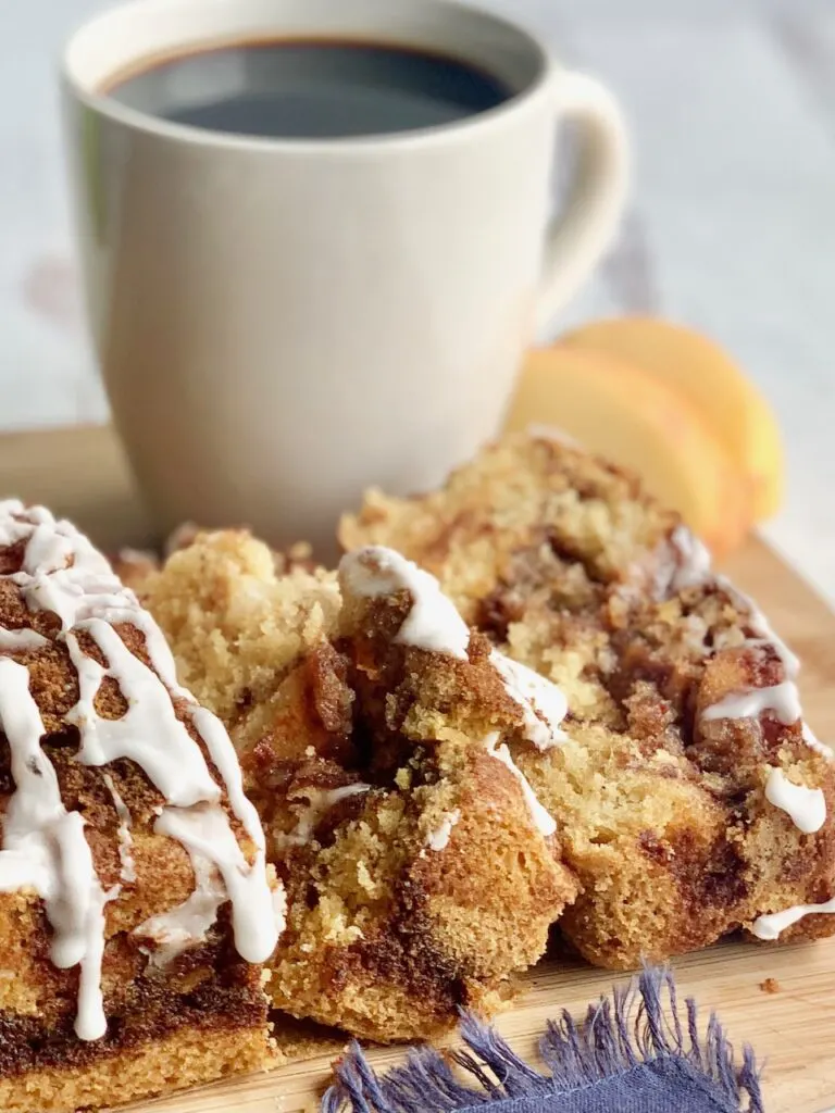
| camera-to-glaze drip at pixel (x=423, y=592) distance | 30.3 cm. |
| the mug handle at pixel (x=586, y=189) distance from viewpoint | 42.2 cm. |
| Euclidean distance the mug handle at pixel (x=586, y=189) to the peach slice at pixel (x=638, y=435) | 4.9 cm. |
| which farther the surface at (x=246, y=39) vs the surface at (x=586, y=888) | The surface at (x=246, y=39). |
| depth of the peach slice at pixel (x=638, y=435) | 41.4 cm. |
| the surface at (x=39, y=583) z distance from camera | 30.2 cm. |
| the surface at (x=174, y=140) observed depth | 35.4 cm. |
